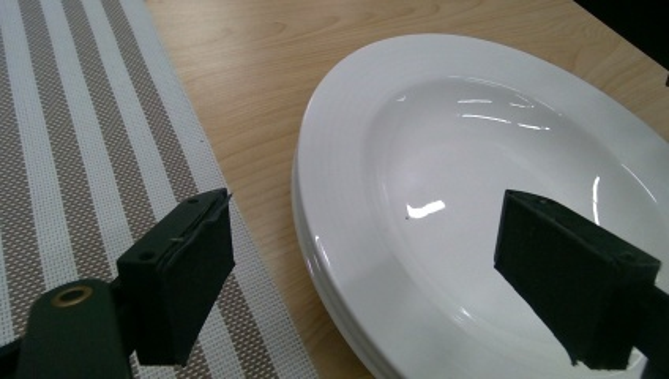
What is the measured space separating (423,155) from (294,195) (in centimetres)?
8.7

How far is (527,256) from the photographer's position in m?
0.082

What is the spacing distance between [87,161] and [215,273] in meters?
0.132

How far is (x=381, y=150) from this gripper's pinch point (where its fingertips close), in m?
0.060

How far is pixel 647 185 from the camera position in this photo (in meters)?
0.180

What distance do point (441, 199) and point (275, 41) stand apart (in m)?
0.168

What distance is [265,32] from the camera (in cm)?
25.5

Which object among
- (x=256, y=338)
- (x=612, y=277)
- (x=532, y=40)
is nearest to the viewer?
(x=612, y=277)

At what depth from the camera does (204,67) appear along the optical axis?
222 millimetres

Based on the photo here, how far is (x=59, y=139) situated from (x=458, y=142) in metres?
0.213

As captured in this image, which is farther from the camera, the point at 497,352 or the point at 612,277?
the point at 497,352

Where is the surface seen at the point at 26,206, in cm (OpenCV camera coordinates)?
(-13.7, 0.7, 15.1)

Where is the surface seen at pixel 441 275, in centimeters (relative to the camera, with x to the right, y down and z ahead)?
(4.9, 3.9, 15.6)

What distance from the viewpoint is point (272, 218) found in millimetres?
174

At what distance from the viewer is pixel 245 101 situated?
21.3cm

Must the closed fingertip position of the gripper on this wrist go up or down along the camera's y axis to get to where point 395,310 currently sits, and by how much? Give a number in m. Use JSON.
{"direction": "down", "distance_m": 0.032}

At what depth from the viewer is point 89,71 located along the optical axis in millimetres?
199

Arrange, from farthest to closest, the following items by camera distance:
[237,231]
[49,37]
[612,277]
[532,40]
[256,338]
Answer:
[532,40], [49,37], [237,231], [256,338], [612,277]

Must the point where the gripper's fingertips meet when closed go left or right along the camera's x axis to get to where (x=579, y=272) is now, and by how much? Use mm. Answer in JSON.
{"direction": "right", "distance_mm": 40}

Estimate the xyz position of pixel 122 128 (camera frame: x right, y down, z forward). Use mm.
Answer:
(-114, -33, 183)

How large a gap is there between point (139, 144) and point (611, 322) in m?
0.200

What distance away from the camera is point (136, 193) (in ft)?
0.541

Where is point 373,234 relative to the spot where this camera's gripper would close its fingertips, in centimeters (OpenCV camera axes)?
(0.5, 0.9, 1.3)

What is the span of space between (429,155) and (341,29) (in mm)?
152

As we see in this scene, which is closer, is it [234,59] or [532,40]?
[234,59]

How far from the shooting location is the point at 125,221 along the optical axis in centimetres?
15.7

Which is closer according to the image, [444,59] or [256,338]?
[256,338]
